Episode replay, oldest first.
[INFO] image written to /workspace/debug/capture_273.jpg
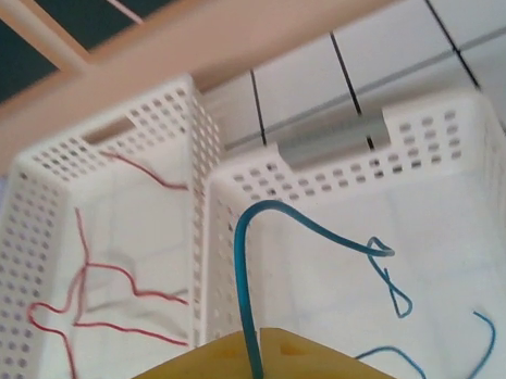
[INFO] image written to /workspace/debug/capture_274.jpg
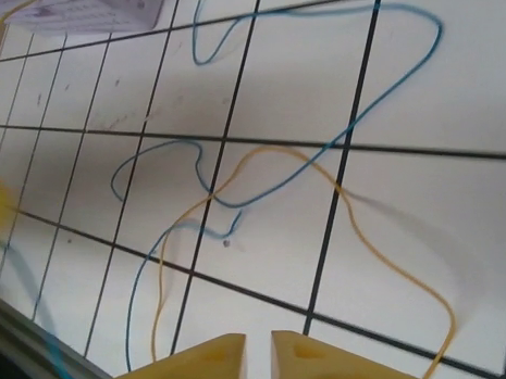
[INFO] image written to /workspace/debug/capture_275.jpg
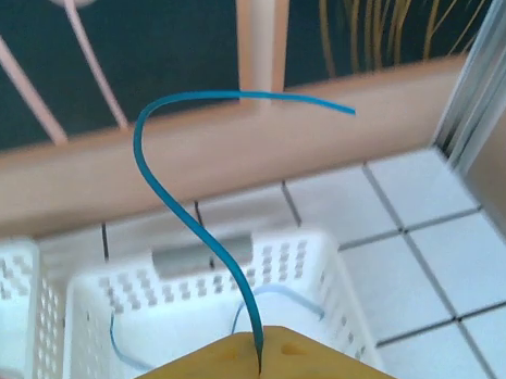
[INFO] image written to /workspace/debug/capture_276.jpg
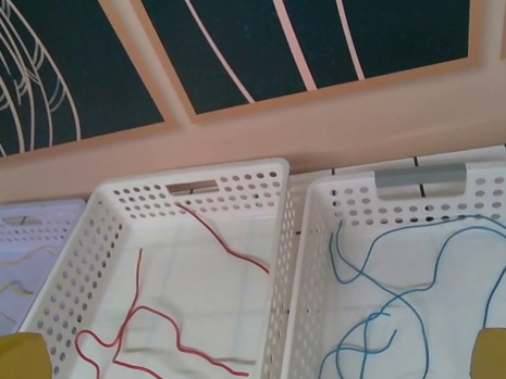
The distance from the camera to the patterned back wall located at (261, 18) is 17 inches.
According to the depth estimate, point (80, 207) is 21 inches from the camera.
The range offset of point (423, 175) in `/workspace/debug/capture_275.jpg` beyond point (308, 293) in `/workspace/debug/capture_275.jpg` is 4 inches.
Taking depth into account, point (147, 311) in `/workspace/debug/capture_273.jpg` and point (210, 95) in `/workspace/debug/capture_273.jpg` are 10 inches apart.
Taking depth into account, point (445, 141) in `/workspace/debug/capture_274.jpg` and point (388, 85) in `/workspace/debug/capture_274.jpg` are 2 inches apart.
